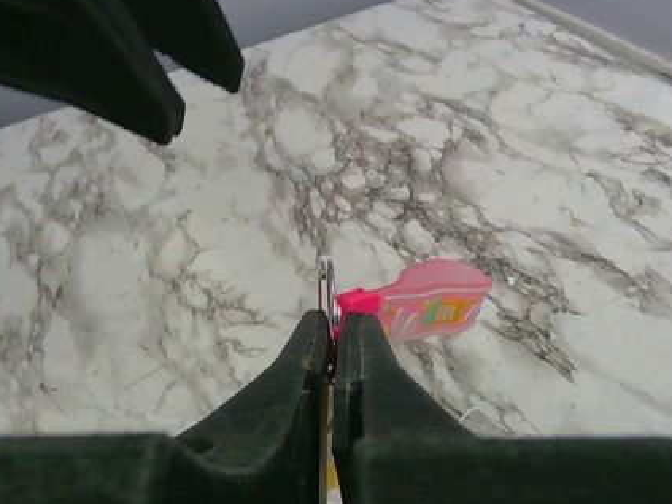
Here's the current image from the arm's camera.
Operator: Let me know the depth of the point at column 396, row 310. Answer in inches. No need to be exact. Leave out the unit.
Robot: 7
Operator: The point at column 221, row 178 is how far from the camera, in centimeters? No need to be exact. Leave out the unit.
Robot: 58
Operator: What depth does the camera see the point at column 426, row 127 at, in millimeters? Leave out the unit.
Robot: 601
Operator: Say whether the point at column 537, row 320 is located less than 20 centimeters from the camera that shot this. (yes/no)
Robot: no
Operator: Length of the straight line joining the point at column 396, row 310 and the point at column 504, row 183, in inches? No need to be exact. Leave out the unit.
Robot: 15
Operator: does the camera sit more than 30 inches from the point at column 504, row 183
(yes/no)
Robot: no
